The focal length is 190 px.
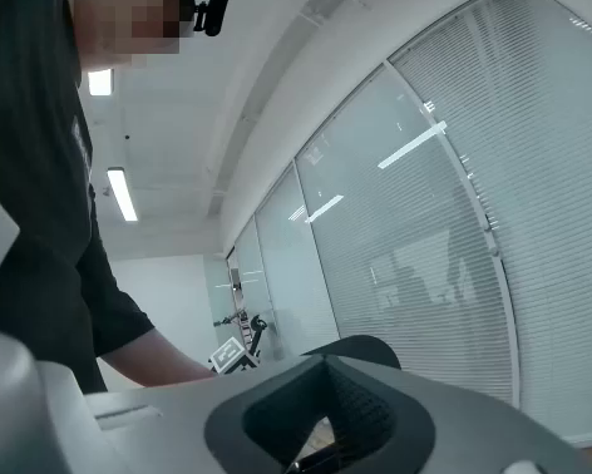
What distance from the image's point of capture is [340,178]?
53.64 inches

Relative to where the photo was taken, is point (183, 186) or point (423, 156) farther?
point (183, 186)

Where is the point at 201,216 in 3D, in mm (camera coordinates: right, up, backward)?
(-2104, 486, -4161)

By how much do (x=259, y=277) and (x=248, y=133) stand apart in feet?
6.87

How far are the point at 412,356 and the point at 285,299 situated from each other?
58.32 inches

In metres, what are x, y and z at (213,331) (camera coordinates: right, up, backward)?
(-1.746, -1.867, -3.532)

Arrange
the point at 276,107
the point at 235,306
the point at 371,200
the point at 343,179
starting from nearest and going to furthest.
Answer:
the point at 371,200 → the point at 343,179 → the point at 276,107 → the point at 235,306

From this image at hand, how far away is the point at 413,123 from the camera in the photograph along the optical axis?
881mm

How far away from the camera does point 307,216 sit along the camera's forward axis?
1.70 m

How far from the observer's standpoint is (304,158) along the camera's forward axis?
1.75 meters

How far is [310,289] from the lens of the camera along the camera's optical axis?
1689mm

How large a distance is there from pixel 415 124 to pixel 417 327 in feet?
3.83

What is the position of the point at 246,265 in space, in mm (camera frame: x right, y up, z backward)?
(-813, -446, -3083)

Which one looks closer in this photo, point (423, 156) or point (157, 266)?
point (423, 156)

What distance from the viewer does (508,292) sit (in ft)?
1.56

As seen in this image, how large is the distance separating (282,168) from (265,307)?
1.81 meters

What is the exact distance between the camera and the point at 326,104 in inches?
57.02

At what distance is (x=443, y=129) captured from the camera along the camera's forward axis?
29.32 inches

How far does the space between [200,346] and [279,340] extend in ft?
7.00

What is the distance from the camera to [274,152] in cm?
217.7

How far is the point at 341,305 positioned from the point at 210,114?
2.78 m

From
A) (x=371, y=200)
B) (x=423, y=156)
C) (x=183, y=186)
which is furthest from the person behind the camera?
(x=183, y=186)
